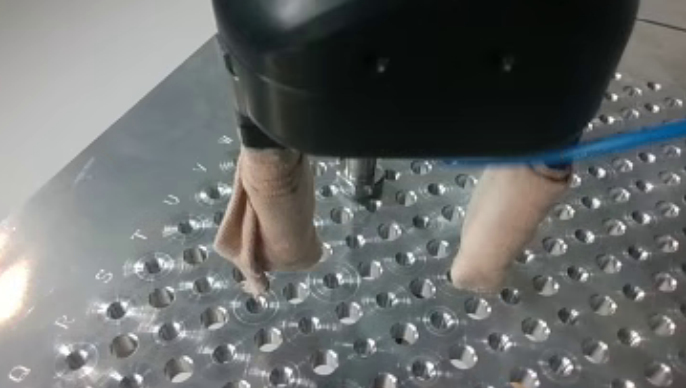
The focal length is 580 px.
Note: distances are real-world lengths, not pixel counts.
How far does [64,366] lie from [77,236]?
0.053 m

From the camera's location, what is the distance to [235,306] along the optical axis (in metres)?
0.198

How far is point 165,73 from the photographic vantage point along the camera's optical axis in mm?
290

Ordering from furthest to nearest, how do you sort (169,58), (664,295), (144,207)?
(169,58), (144,207), (664,295)

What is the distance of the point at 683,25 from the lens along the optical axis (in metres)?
0.342

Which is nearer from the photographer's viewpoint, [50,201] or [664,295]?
[664,295]

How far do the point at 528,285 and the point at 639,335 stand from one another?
1.55 inches

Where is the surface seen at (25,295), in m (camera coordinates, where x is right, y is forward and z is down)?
(-0.107, 0.198, 0.034)

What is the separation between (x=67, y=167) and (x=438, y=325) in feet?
0.529

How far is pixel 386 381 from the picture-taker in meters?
0.181

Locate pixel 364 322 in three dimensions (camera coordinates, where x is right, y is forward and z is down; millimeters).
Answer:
(7, 195, 43)

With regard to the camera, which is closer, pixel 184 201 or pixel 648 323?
pixel 648 323

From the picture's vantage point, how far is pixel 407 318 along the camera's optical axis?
197 mm

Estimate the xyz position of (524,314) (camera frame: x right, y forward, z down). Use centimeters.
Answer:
(6.3, 19.9, 4.2)

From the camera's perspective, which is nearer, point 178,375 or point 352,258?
point 178,375

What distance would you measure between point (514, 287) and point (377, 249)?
52 millimetres

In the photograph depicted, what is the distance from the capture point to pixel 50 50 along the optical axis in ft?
0.984

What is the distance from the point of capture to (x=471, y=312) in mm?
200

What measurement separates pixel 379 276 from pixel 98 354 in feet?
0.313

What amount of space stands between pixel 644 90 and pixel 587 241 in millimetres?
117

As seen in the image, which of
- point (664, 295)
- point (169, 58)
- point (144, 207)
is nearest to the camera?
point (664, 295)

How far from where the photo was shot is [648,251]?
22.0cm

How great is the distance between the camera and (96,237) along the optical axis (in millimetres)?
217
